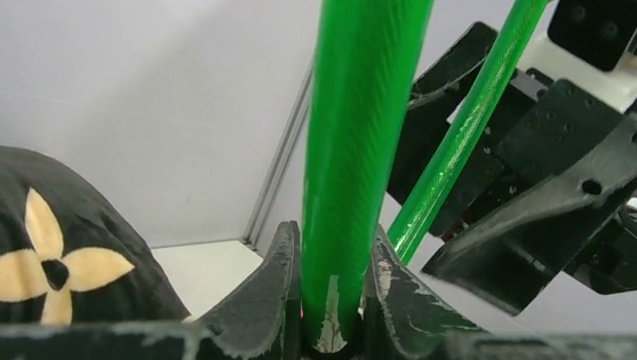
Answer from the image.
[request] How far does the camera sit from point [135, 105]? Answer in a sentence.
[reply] Point [135, 105] is at a depth of 31.6in.
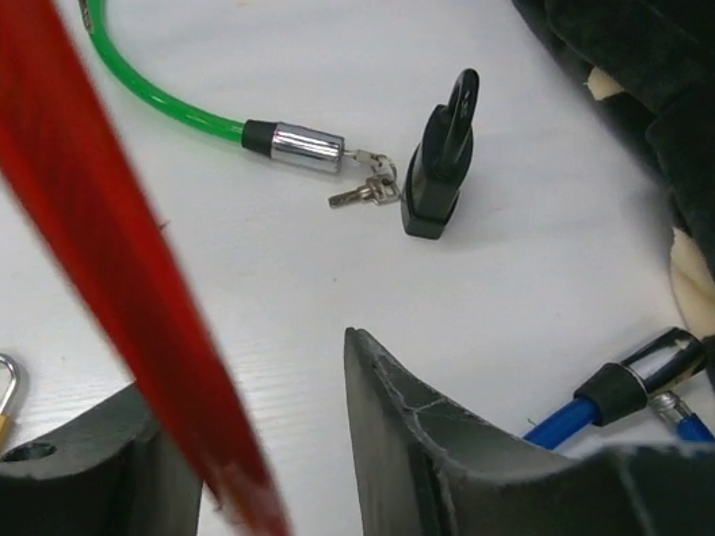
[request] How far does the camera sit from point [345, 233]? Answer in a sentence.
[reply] Point [345, 233] is at a depth of 12.8in.
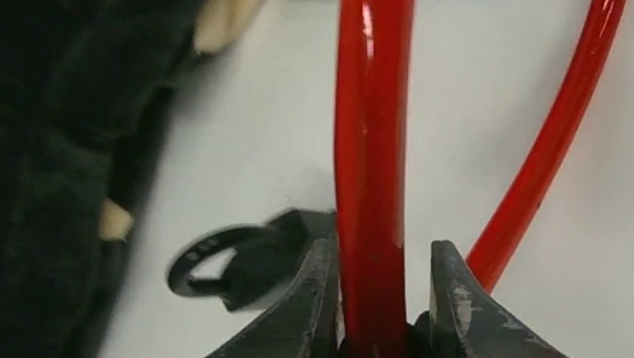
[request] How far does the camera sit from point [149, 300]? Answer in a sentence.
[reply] Point [149, 300] is at a depth of 14.2in.
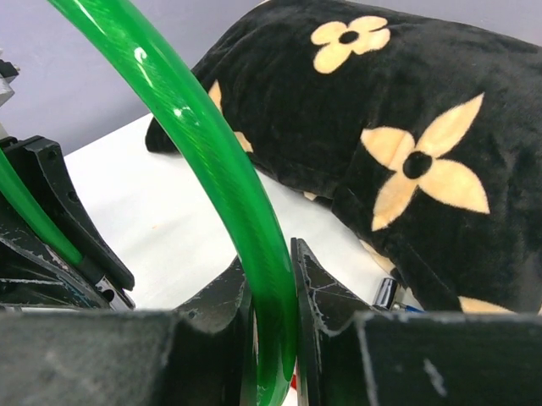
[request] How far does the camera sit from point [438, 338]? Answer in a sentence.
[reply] Point [438, 338] is at a depth of 1.3in.
